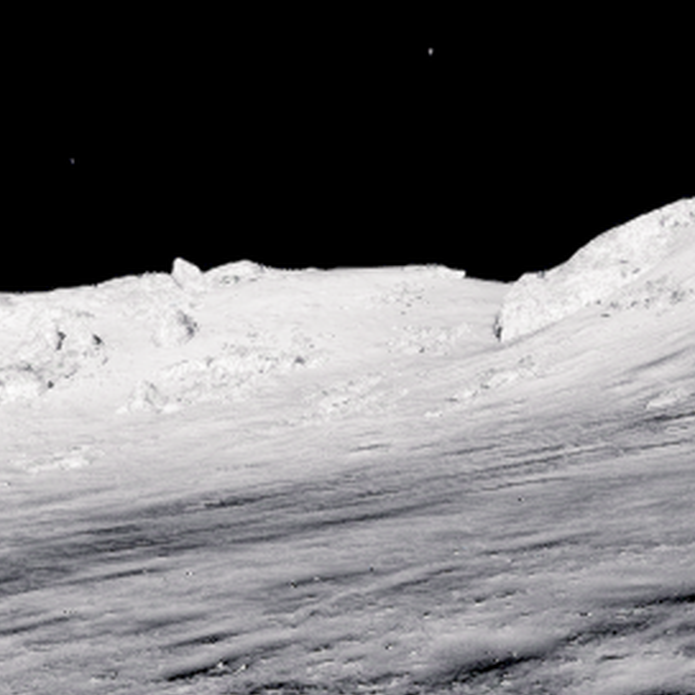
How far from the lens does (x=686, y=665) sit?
4.49 meters

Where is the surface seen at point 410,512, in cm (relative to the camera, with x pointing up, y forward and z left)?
(-275, 1444, -106)

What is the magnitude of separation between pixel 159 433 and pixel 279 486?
18.6 m

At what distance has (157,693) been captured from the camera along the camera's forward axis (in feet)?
18.7

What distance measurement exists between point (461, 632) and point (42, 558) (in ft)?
42.8

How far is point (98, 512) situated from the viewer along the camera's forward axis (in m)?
26.2

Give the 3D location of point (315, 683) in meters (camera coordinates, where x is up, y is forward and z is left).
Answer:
(-2.02, 5.26, 0.20)

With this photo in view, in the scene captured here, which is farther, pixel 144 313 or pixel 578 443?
pixel 144 313

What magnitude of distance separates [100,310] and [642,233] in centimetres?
4143

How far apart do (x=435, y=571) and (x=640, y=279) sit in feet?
136

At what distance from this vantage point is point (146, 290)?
233 feet

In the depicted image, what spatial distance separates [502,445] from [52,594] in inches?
654

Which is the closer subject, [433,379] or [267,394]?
[433,379]

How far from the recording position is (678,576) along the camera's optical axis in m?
6.37

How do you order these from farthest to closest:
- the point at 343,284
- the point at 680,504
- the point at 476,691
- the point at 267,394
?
the point at 343,284, the point at 267,394, the point at 680,504, the point at 476,691

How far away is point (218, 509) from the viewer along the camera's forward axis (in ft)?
71.3

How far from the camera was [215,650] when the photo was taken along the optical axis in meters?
6.68

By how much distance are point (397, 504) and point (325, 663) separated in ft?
34.7

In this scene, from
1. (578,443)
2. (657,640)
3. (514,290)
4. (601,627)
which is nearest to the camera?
(657,640)

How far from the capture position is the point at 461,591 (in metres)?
7.13

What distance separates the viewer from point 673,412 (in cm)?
2442

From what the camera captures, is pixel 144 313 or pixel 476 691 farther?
pixel 144 313

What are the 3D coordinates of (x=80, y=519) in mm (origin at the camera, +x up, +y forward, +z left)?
(-4991, 24932, 7947)
